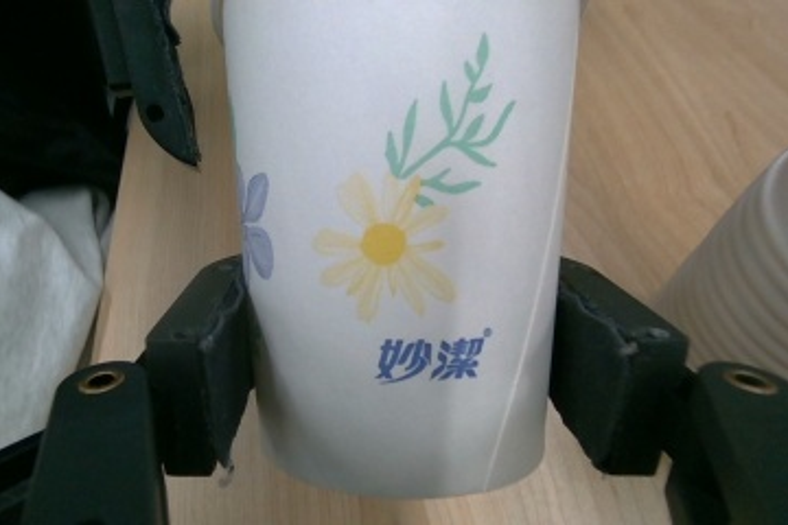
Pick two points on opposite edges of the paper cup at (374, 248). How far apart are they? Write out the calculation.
Real span: about 5.1 cm
Endpoints: (246, 248), (557, 248)
Span in pixels = 557 - 246 = 311 px
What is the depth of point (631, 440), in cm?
7.1
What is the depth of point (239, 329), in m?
0.08
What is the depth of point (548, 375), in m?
0.09
